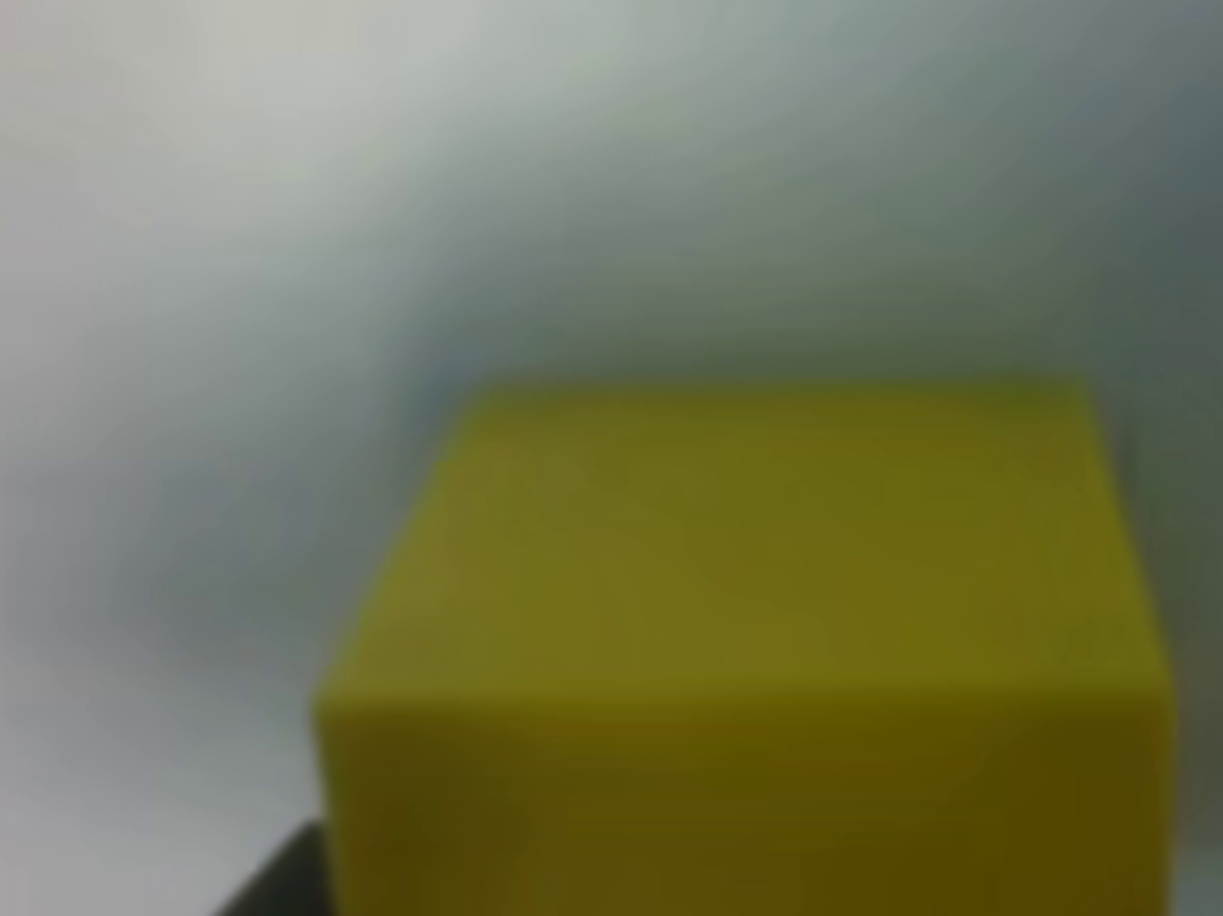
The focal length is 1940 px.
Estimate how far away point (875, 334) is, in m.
0.122
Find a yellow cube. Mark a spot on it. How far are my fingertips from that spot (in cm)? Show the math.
Where the fingertips would meet: pixel (815, 898), depth: about 12.0 cm
Yellow cube: pixel (757, 696), depth: about 9.3 cm
Ahead = object depth - fingertip depth = 9.3 - 12.0 = -2.7 cm
Right of the fingertips: about -0.3 cm
Down from the fingertips: about -1.6 cm
Straight-line distance = sqrt(ahead^2 + right^2 + down^2) = sqrt((-2.7)^2 + (-0.3)^2 + (-1.6)^2) = 3.2 cm
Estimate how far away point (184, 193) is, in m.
0.118
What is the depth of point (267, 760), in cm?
13.1
